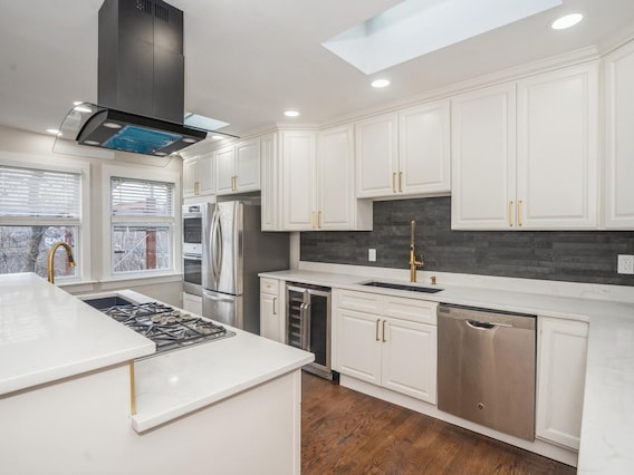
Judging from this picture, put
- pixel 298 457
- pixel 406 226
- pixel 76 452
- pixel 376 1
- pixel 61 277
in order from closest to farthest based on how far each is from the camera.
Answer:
1. pixel 76 452
2. pixel 298 457
3. pixel 376 1
4. pixel 406 226
5. pixel 61 277

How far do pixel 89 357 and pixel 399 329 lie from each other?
2164 millimetres

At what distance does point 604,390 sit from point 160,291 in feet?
14.9

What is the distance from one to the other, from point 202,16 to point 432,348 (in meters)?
2.45

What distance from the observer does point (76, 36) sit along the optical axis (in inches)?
74.8

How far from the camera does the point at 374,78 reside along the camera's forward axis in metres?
2.45

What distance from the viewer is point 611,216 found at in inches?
76.7

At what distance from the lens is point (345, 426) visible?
240 cm

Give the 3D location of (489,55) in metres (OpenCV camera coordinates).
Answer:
(1.07, -1.13, 2.11)

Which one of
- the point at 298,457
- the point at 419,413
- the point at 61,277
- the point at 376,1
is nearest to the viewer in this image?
the point at 298,457

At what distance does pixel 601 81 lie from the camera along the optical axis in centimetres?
201

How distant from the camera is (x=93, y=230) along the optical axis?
13.2 ft

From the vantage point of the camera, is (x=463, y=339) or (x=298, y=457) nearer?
(x=298, y=457)

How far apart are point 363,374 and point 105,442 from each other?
2.23 meters

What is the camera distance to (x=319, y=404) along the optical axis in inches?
107

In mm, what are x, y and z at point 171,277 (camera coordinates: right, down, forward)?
(-1929, 526, 4609)

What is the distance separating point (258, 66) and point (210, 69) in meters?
0.33

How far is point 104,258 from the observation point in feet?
13.3

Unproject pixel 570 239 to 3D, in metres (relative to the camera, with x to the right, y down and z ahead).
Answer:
(1.74, 0.01, 2.34)

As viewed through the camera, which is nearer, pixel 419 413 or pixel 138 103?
pixel 138 103

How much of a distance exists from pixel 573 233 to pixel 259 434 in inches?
92.5

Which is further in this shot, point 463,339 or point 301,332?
point 301,332

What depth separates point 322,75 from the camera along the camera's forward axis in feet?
7.90
